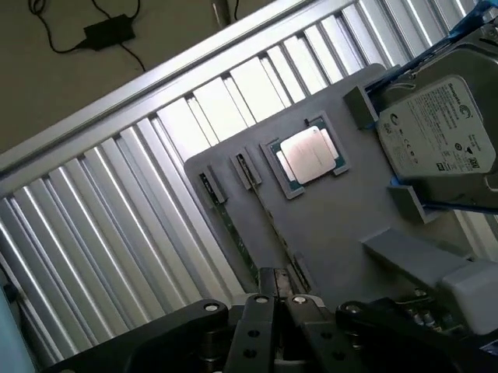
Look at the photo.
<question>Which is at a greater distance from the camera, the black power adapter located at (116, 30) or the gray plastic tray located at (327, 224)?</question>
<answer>The black power adapter is the more distant one.</answer>
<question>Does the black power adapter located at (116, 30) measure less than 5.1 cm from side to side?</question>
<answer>no</answer>
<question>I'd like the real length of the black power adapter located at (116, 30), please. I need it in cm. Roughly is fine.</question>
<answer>19 cm, roughly.</answer>
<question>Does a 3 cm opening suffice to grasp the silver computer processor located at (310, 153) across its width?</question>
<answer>no</answer>
